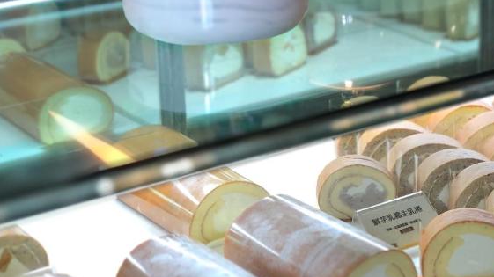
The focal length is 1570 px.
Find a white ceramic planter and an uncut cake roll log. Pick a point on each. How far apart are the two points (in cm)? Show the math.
White ceramic planter: pixel (213, 6), depth ≈ 145.6 cm
Uncut cake roll log: pixel (322, 264), depth ≈ 156.2 cm
Difference in the image plane ≈ 26.9 cm
Depth difference = 156.2 - 145.6 = 10.6 cm
Distance = √(difference in the image plane² + depth difference²) = √(26.9² + 10.6²) = 28.9 cm
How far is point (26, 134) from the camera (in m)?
1.349
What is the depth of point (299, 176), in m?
1.759
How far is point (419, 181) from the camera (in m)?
1.809
